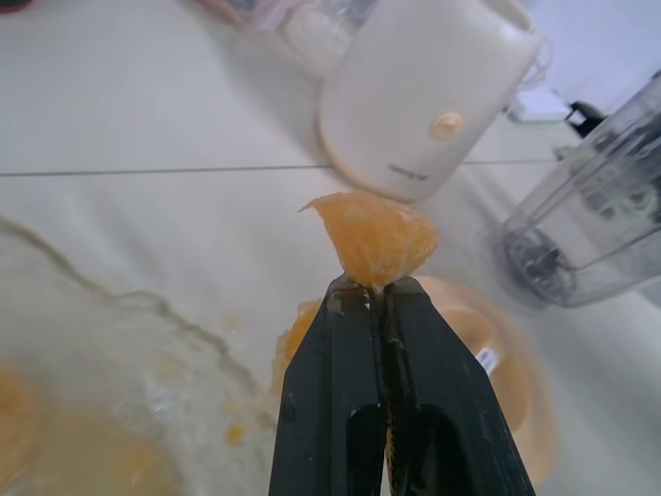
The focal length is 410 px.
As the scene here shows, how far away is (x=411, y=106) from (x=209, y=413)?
0.763 ft

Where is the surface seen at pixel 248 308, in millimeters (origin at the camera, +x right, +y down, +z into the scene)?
(-45, 32, 227)

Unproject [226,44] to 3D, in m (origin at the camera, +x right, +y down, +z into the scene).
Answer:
(-0.095, -0.191, 0.373)

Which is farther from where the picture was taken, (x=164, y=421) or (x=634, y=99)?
(x=634, y=99)

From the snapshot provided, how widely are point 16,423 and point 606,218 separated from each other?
0.358 metres

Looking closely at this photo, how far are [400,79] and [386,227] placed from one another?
0.742 feet

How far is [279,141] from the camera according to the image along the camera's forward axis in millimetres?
330

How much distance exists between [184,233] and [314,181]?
0.394 ft

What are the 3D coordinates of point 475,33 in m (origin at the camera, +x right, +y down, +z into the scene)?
(0.092, -0.138, 0.254)

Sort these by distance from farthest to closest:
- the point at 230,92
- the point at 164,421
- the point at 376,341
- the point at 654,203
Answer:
the point at 230,92, the point at 654,203, the point at 164,421, the point at 376,341

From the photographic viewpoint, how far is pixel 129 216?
0.743 feet

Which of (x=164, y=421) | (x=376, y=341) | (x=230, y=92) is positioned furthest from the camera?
(x=230, y=92)

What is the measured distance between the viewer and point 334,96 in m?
0.321

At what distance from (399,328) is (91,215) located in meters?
0.203

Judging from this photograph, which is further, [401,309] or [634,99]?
[634,99]

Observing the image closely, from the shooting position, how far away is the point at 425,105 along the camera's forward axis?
0.931ft

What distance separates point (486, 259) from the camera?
1.244ft

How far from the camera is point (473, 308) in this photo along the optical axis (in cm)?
29.2

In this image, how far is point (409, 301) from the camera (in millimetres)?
78

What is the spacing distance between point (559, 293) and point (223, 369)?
298 millimetres

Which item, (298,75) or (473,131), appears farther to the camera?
(298,75)

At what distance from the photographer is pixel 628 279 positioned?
0.307 metres

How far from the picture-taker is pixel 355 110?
0.304 meters
